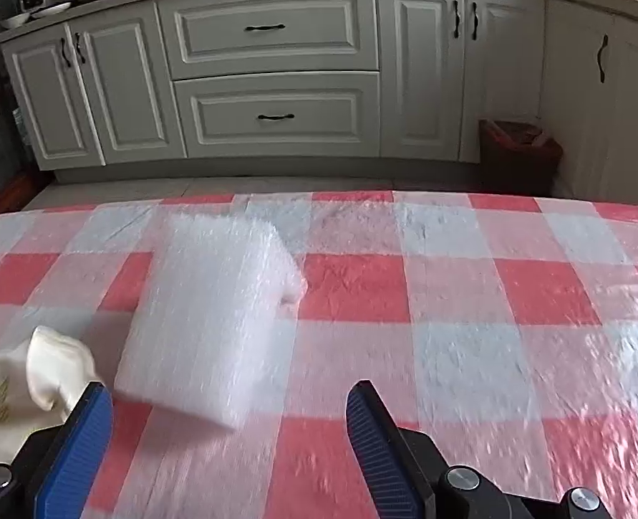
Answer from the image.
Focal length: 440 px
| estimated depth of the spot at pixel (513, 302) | 226 mm. |
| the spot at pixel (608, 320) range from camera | 213 mm. |
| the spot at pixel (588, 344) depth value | 200 mm. |
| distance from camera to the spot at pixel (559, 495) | 139 mm. |
